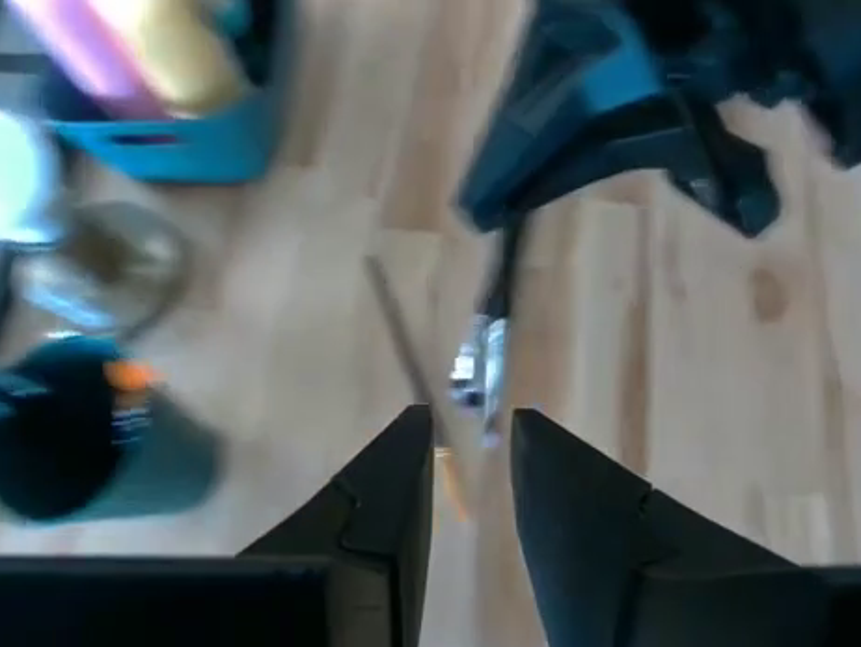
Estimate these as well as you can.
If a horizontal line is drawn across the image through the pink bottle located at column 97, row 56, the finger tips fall below it.
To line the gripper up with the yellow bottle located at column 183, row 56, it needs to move 13.9 centimetres to the left.
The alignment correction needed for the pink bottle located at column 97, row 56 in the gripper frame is 18.9 centimetres to the left and 9.0 centimetres up.
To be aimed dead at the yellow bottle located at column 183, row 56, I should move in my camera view up.
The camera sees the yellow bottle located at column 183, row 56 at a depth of 32.7 centimetres.
